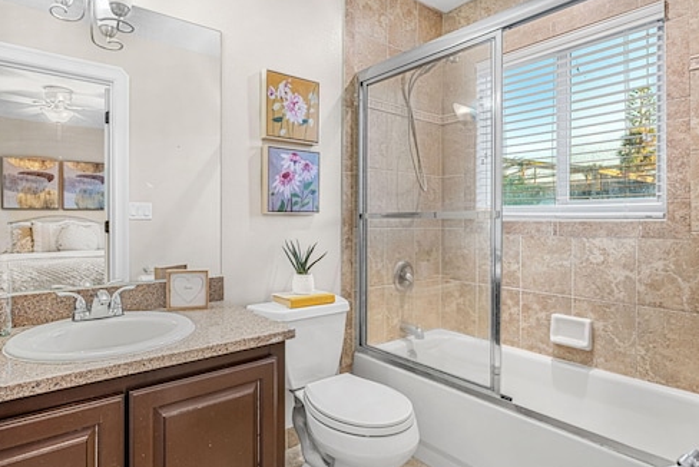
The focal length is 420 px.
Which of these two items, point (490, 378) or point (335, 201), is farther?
point (335, 201)

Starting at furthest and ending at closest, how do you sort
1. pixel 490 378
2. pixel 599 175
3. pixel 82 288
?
1. pixel 599 175
2. pixel 490 378
3. pixel 82 288

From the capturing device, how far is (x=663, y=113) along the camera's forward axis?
6.50ft

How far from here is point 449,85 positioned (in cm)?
205

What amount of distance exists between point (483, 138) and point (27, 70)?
1.79 m

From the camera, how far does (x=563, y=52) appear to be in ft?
7.56

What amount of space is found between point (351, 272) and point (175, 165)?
1138 millimetres

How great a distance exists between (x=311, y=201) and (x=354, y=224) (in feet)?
1.16

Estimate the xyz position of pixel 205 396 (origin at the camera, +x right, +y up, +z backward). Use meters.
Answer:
(-0.42, -0.47, -1.20)

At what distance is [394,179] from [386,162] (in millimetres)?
111

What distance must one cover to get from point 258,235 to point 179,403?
0.98 meters

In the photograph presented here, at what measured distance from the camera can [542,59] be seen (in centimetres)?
238

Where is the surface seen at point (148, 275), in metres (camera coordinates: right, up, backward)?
(-0.81, -0.17, -1.64)

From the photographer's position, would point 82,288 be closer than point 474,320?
Yes

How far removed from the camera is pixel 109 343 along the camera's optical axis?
139cm

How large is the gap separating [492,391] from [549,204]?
1086 millimetres

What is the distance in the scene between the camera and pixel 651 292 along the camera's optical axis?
202 centimetres

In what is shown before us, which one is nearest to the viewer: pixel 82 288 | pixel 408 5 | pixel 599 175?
pixel 82 288

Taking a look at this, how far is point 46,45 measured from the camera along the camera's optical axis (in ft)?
4.56

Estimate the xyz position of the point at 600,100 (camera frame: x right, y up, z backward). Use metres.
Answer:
(1.22, 0.65, -2.18)

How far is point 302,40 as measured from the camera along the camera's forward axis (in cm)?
215

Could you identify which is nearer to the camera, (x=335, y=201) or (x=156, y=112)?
(x=156, y=112)

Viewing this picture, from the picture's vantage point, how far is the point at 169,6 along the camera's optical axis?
1.68 meters
